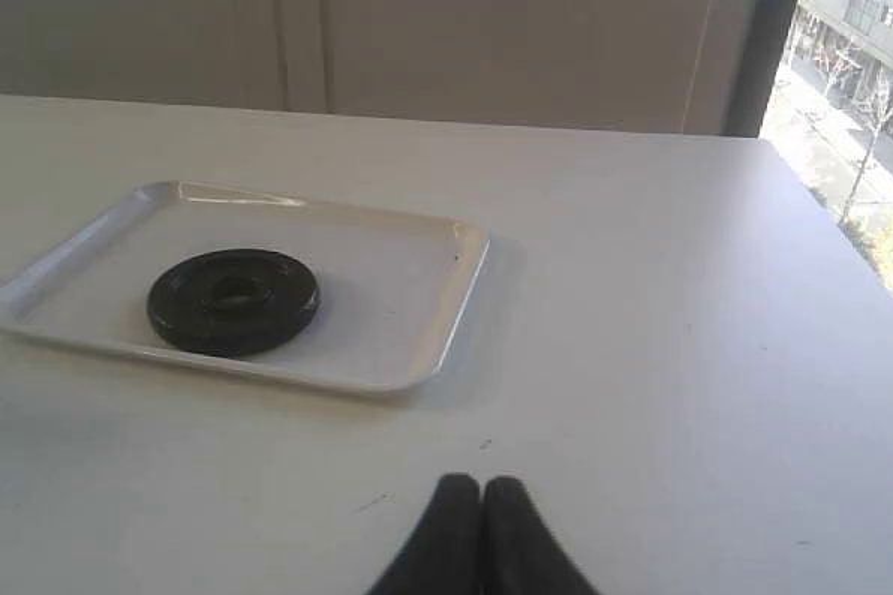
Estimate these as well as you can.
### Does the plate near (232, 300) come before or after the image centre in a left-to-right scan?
before

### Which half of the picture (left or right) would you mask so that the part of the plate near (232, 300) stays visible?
right

